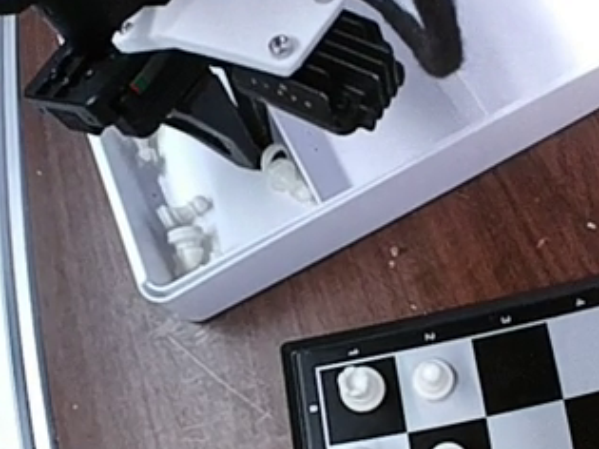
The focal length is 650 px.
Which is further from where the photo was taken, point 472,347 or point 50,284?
point 50,284

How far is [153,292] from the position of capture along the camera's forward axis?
263 millimetres

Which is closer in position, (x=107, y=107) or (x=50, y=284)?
(x=107, y=107)

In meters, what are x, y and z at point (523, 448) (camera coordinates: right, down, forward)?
(0.087, 0.084, 0.227)

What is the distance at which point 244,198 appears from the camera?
0.310 metres

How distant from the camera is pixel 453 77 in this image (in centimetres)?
29.9

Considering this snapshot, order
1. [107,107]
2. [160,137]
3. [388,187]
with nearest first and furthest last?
[107,107] < [388,187] < [160,137]

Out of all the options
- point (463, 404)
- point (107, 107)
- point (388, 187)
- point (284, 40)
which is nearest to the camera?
point (284, 40)

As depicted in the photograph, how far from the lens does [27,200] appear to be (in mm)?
350

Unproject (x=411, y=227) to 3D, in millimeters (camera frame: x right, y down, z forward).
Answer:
(50, 1, 288)

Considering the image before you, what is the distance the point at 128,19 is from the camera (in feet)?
0.705

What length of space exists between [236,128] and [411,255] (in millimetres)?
94

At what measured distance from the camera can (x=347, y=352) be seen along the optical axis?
0.847 ft

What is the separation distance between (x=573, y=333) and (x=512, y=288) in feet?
0.122

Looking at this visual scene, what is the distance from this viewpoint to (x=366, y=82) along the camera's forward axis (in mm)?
189

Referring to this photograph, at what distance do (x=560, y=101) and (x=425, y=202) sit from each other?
0.076m

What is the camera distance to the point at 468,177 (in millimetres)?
285

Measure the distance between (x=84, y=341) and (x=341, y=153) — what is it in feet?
0.516

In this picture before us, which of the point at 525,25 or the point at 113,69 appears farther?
the point at 525,25

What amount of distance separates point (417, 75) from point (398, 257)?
0.307 ft

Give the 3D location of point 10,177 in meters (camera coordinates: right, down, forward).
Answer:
(-0.172, -0.029, 0.358)

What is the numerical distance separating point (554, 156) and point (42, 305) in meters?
0.267

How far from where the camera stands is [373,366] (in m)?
0.253
